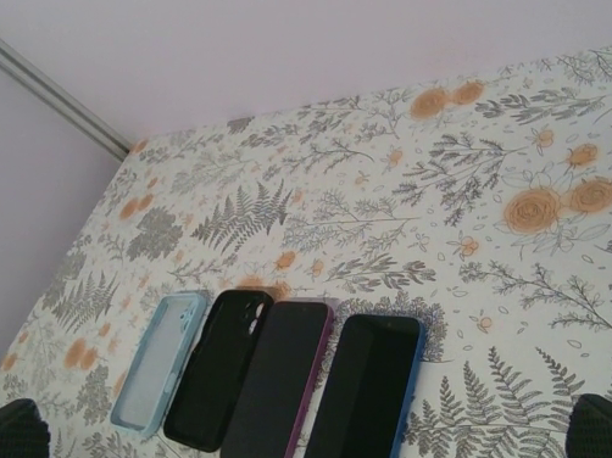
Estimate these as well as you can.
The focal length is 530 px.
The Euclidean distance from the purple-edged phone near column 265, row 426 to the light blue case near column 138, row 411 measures 0.179 m.
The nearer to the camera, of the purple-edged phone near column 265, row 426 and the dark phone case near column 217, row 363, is the purple-edged phone.
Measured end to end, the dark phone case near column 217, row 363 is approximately 0.151 m.
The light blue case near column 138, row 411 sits 0.530 m from the camera.
